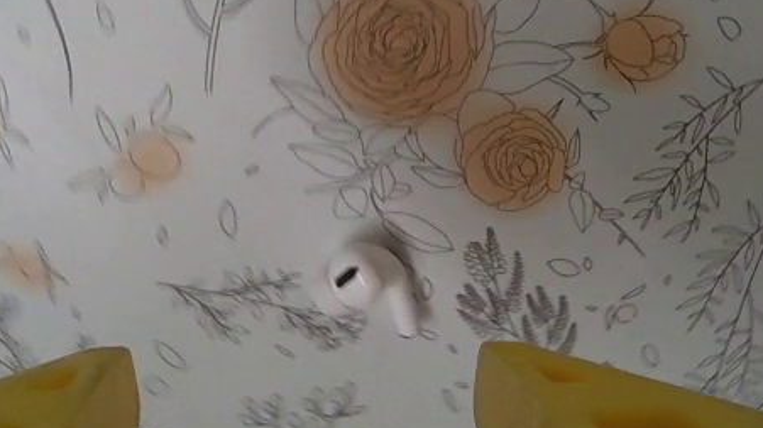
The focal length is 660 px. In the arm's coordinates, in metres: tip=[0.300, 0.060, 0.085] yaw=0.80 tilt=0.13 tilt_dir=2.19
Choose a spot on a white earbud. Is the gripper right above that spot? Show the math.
White earbud: pixel (364, 273)
Spot straight below the gripper: (295, 175)
Offset right in the picture ≈ 0.016 m
Offset up in the picture ≈ -0.019 m
Picture right, in the arm's axes = (cos(yaw), sin(yaw)) = (cos(0.80), sin(0.80)) = (0.697, 0.717)
Picture up, in the arm's axes = (-sin(yaw), cos(yaw)) = (-0.717, 0.697)
Move = offset right × picture right + offset up × picture up = 0.016 × (0.697, 0.717) + (-0.019) × (-0.717, 0.697) = (0.025, -0.002) m
Target = tip + move = (0.300, 0.060) + (0.025, -0.002) = (0.325, 0.058) m
Length of the move = √(0.025² + (-0.002)²) = 0.025 m
Lined up (within 0.02 m)? 0.025 ≥ 0.02, so no
